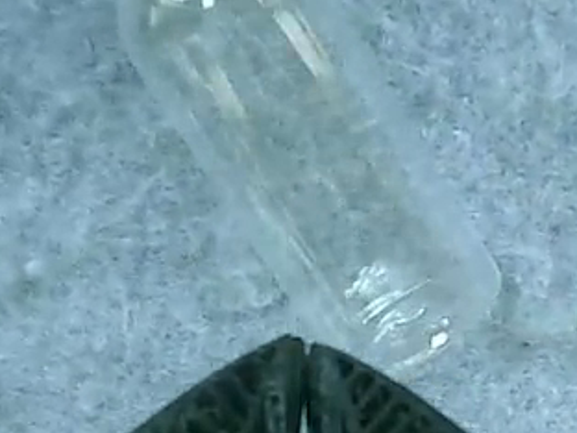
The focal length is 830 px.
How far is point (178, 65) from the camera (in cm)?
18.8
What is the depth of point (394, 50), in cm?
18.7
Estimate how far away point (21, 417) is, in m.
0.21
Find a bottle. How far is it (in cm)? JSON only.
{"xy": [274, 97], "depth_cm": 19.0}
